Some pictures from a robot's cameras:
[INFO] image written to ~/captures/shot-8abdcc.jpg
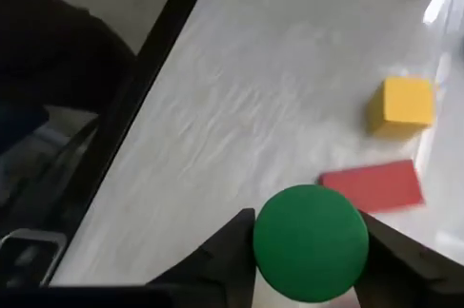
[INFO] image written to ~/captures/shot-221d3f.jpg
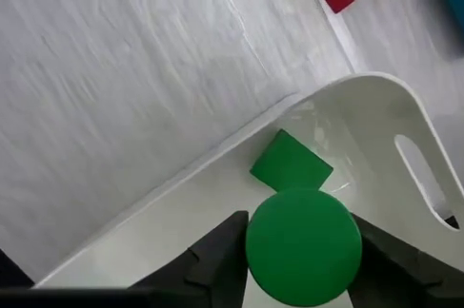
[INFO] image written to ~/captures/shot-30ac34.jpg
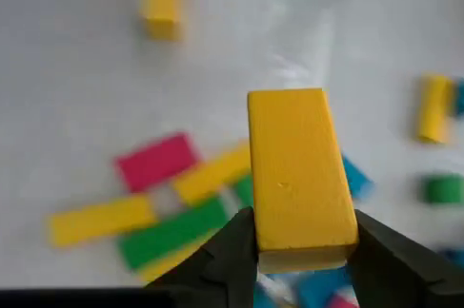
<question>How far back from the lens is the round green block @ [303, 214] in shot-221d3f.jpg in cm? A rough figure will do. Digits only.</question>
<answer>8</answer>
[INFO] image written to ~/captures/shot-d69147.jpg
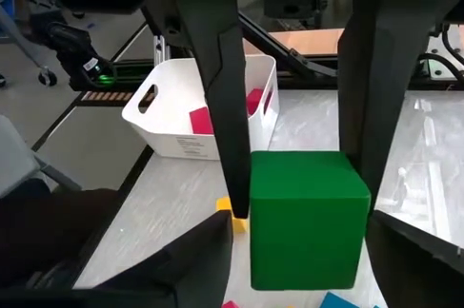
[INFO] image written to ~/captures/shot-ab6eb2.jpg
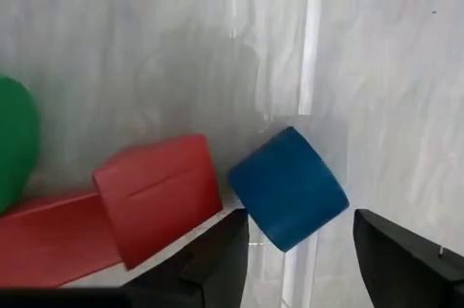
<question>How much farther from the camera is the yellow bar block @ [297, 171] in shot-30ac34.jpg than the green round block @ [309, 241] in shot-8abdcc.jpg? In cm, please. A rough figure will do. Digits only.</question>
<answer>2</answer>
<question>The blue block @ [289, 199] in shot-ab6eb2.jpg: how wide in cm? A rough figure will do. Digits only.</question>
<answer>3</answer>
